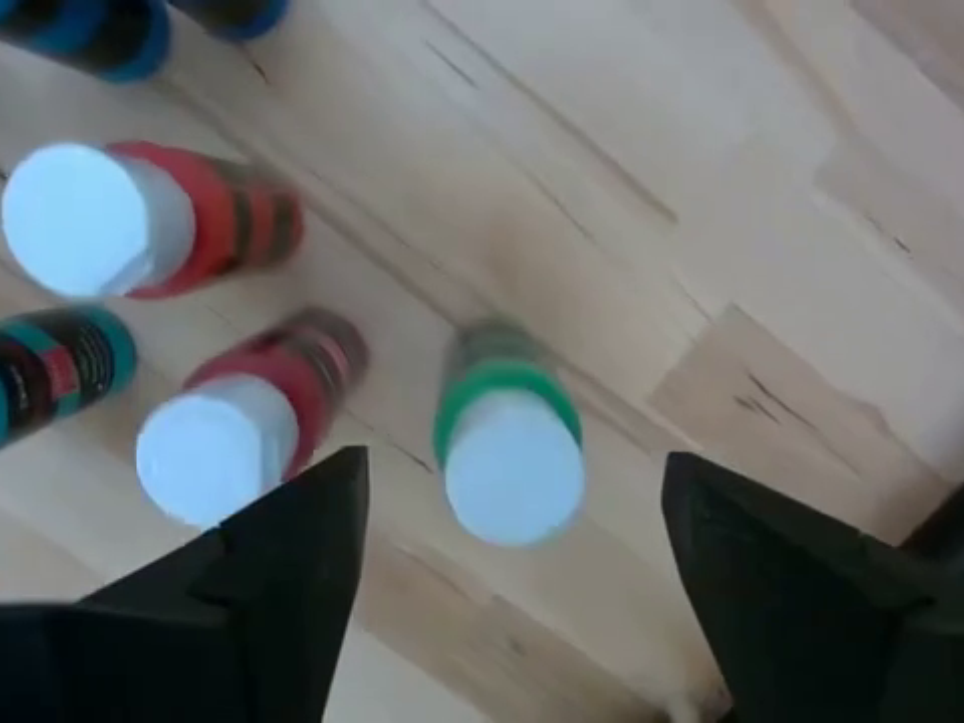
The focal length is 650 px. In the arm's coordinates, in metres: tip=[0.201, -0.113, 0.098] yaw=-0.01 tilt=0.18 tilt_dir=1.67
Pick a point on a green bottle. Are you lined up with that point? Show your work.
Green bottle: pixel (507, 434)
Going straight down, the gripper lands at: (516, 446)
Offset right in the picture ≈ -0.002 m
Offset up in the picture ≈ 0.002 m
Picture right, in the arm's axes = (cos(yaw), sin(yaw)) = (cos(-0.01), sin(-0.01)) = (1.000, -0.010)
Picture up, in the arm's axes = (-sin(yaw), cos(yaw)) = (0.010, 1.000)
Move = offset right * picture right + offset up * picture up = -0.002 * (1.000, -0.010) + 0.002 * (0.010, 1.000) = (-0.002, 0.002) m
New position = tip + move = (0.201, -0.113) + (-0.002, 0.002) = (0.199, -0.111) m
Distance to move = sqrt((-0.002)^2 + 0.002^2) = 0.003 m
Lined up (within 0.02 m)? 0.003 < 0.02, so yes
